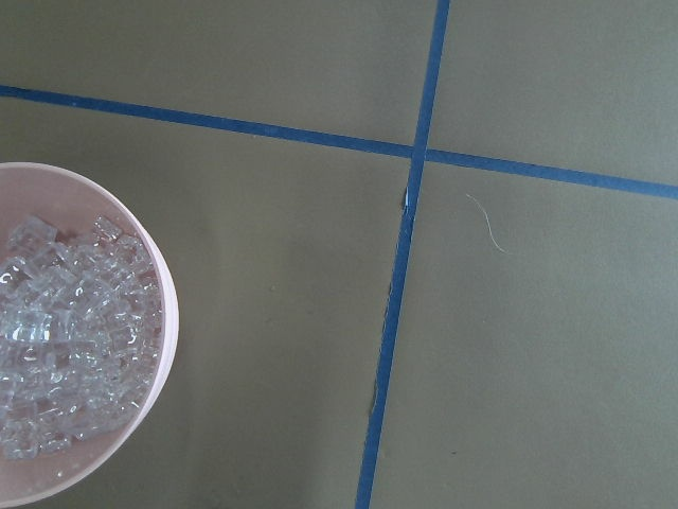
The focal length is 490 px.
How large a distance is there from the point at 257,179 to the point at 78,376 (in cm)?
19.2

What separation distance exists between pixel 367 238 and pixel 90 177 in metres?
0.231

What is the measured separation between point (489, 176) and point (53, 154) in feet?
1.170

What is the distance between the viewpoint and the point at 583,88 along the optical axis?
15.54 inches

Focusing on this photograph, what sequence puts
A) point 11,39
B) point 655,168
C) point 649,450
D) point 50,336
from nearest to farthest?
point 50,336
point 649,450
point 655,168
point 11,39

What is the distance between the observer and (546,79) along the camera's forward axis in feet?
1.302

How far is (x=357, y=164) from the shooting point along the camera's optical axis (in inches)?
15.48

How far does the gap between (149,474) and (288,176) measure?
250 millimetres

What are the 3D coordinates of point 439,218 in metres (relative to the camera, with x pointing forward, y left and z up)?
(0.385, -0.078, 0.027)

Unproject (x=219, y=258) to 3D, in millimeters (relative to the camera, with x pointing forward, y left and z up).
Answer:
(386, 95, -4)

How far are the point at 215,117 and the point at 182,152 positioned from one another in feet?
0.129

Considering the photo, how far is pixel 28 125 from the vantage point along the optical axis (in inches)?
16.10

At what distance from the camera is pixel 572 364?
366 mm

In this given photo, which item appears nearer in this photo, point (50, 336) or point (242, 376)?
point (50, 336)

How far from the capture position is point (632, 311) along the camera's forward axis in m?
0.369

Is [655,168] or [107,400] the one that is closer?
[107,400]

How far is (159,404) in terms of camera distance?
0.372 metres

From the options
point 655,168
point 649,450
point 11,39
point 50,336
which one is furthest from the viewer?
point 11,39

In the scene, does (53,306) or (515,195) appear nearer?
(53,306)

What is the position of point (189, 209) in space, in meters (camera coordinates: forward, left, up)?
(0.393, 0.121, 0.035)

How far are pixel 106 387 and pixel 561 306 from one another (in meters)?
0.335

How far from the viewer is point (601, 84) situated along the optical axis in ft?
1.294

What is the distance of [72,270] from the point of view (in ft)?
1.128
